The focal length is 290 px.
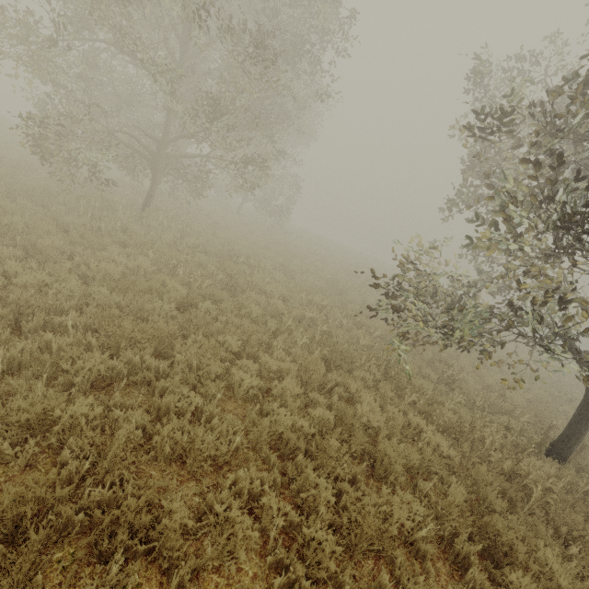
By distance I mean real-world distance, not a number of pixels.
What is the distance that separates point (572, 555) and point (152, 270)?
10459 millimetres

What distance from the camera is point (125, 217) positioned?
36.1 feet

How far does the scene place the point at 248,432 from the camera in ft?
15.1

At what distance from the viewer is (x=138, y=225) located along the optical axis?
11.4 m

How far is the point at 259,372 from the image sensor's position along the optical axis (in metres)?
6.56

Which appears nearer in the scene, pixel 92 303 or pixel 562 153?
pixel 562 153

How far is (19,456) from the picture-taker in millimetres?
3119

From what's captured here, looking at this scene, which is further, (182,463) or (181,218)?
(181,218)

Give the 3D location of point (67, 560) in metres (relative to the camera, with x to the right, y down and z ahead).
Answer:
(-1.87, 2.19, 2.43)

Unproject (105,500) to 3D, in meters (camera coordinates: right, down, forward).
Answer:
(-1.98, 2.16, 3.09)

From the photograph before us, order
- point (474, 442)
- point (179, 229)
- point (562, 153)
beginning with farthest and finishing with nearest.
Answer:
1. point (179, 229)
2. point (474, 442)
3. point (562, 153)

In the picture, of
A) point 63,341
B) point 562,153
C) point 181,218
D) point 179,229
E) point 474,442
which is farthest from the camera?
point 181,218

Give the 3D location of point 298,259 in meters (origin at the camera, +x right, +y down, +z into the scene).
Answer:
(0.25, -2.12, 18.11)

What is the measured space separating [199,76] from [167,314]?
11524 millimetres

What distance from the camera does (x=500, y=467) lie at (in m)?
6.04

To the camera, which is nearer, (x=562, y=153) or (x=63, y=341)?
(x=562, y=153)

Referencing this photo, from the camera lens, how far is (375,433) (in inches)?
245

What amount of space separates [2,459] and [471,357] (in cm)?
1449

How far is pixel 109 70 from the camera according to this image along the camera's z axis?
519 inches

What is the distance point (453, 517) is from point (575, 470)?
6.74 meters

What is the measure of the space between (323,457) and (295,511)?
0.82 metres

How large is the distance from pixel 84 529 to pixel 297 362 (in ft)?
14.4
